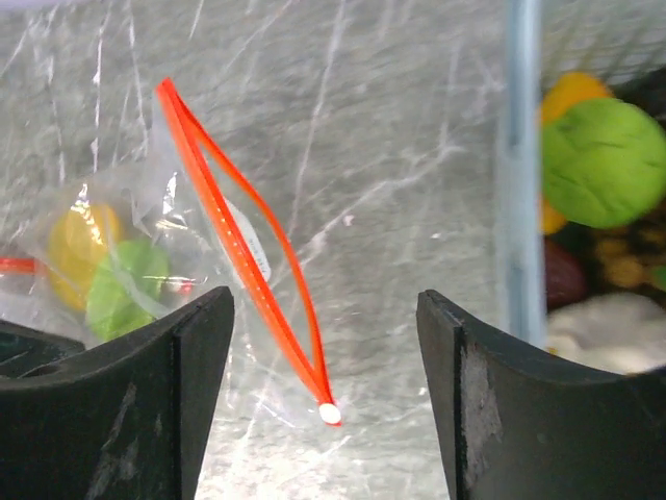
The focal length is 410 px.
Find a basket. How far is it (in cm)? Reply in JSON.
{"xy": [567, 26], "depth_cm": 34.5}
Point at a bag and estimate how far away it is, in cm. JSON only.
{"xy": [128, 242], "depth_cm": 37.2}
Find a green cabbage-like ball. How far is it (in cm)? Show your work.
Pixel: (605, 150)
Edge pixels: (604, 98), (604, 227)
Apparent span = 227 - 98 = 129 px
True span: about 8.0 cm
Distance = focal length * true span / apparent span = 410 * 8.0 / 129 = 25.4 cm
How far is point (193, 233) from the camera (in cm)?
38.8
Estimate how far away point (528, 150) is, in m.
0.180
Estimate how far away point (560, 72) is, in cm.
34.1
